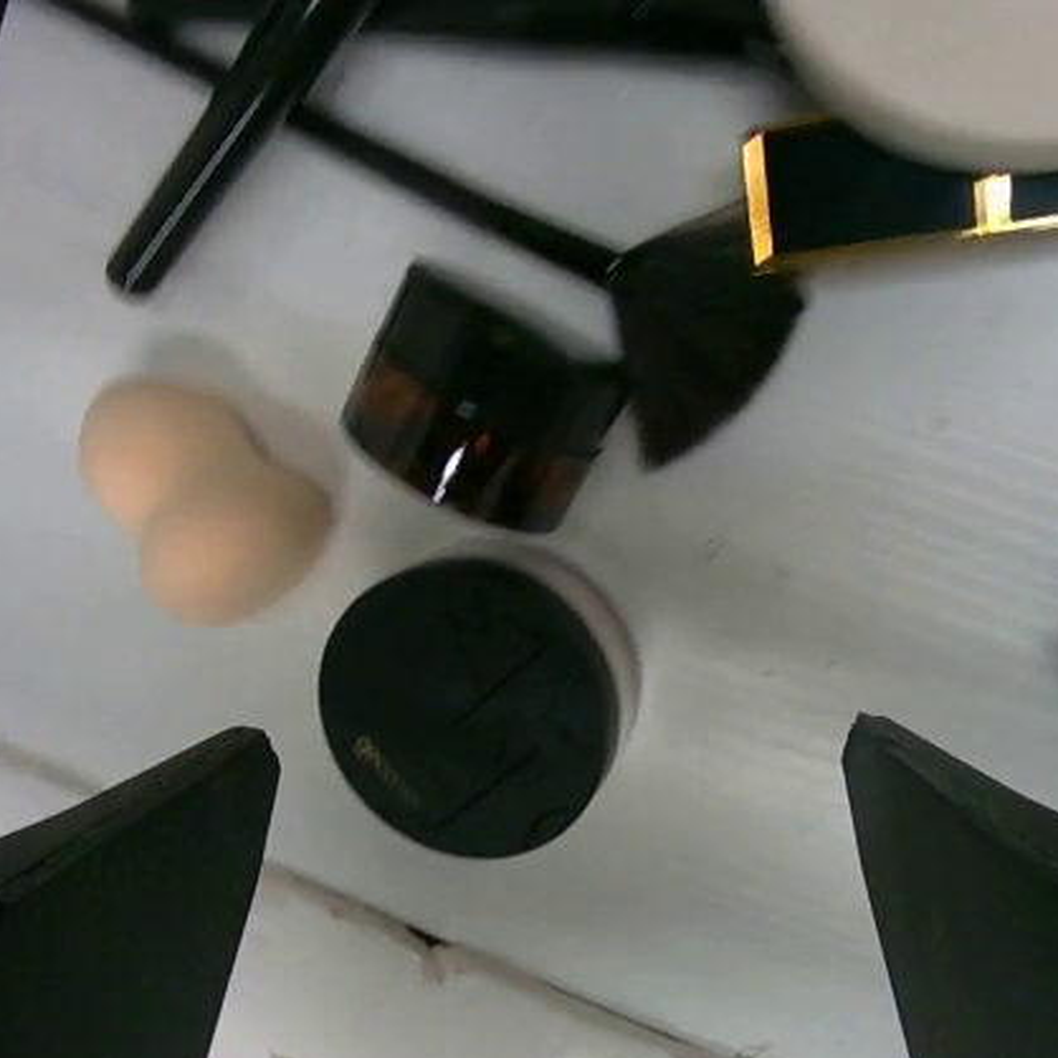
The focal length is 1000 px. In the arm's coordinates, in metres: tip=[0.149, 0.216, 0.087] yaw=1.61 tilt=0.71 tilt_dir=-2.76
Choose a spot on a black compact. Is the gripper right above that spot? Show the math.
Black compact: at (466, 707)
Spot straight below the gripper: (642, 656)
Gap right in the picture ≈ -0.031 m
Gap up in the picture ≈ -0.009 m
Picture right, in the arm's axes = (cos(yaw), sin(yaw)) = (cos(1.61), sin(1.61)) = (-0.039, 0.999)
Picture up, in the arm's axes = (-sin(yaw), cos(yaw)) = (-0.999, -0.039)
Move = gap right · picture right + gap up · picture up = -0.031 · (-0.039, 0.999) + (-0.009) · (-0.999, -0.039) = (0.010, -0.031) m
New position = tip + move = (0.149, 0.216) + (0.010, -0.031) = (0.159, 0.185) m
Distance to move = √(0.010² + (-0.031)²) = 0.033 m
Lined up (within 0.02 m)? 0.033 ≥ 0.02, so no
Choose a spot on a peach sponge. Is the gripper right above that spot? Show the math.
Peach sponge: at (198, 497)
Spot straight below the gripper: (642, 656)
Gap right in the picture ≈ -0.086 m
Gap up in the picture ≈ 0.032 m
Picture right, in the arm's axes = (cos(yaw), sin(yaw)) = (cos(1.61), sin(1.61)) = (-0.039, 0.999)
Picture up, in the arm's axes = (-sin(yaw), cos(yaw)) = (-0.999, -0.039)
Move = gap right · picture right + gap up · picture up = -0.086 · (-0.039, 0.999) + 0.032 · (-0.999, -0.039) = (-0.029, -0.087) m
New position = tip + move = (0.149, 0.216) + (-0.029, -0.087) = (0.120, 0.129) m
Distance to move = √((-0.029)² + (-0.087)²) = 0.092 m
Lined up (within 0.02 m)? 0.092 ≥ 0.02, so no
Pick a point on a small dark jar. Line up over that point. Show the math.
Small dark jar: at (482, 401)
Spot straight below the gripper: (642, 656)
Gap right in the picture ≈ -0.020 m
Gap up in the picture ≈ 0.050 m
Picture right, in the arm's axes = (cos(yaw), sin(yaw)) = (cos(1.61), sin(1.61)) = (-0.039, 0.999)
Picture up, in the arm's axes = (-sin(yaw), cos(yaw)) = (-0.999, -0.039)
Move = gap right · picture right + gap up · picture up = -0.020 · (-0.039, 0.999) + 0.050 · (-0.999, -0.039) = (-0.049, -0.022) m
New position = tip + move = (0.149, 0.216) + (-0.049, -0.022) = (0.100, 0.194) m
Distance to move = √((-0.049)² + (-0.022)²) = 0.054 m
Lined up before moving (within 0.02 m)? 0.054 ≥ 0.02, so no
